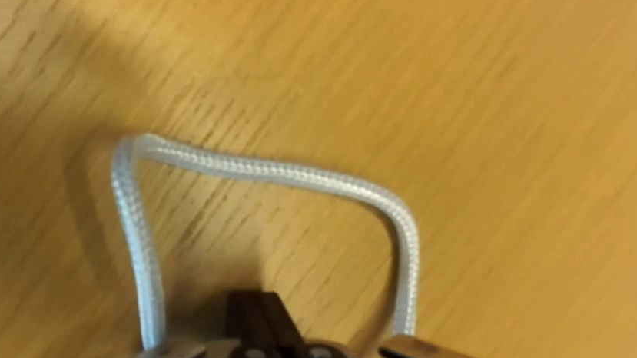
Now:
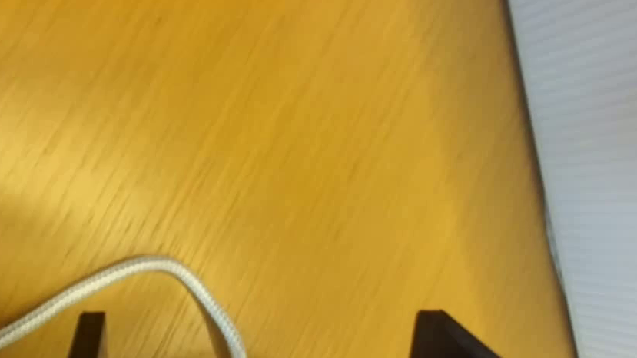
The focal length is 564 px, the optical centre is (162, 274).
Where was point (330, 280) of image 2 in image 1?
[480, 132]
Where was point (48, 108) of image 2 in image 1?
out of view
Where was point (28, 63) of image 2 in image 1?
out of view
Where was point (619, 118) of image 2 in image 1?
out of view
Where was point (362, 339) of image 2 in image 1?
[509, 228]
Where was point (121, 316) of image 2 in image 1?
[167, 129]
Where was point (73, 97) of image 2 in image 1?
out of view
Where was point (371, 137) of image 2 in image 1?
out of view
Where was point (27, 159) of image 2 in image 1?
out of view
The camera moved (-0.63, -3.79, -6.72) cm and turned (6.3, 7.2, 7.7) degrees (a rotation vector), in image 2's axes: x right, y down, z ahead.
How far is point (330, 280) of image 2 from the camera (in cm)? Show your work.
Match in image 1: (480, 132)
Lens distortion: small
Without the rotation = (480, 132) rotated by (-6.3, -7.2, -7.7) degrees = (371, 169)
Parallax in y = 169 - 280 = -111 px
Pixels from centre = 169 - 274 = -105 px
Depth = (focal length × move down - pixels from centre × move ahead) / parallax = (564 × (-3.79) - (-105) × (-6.72)) / (-111) = (-2137.56 - 705.6) / (-111) = -2843.16 / (-111) = 25.6 cm
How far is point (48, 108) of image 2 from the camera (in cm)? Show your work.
Match in image 1: out of view, so can't triangulate
Estimated depth ≈ 21.1 cm
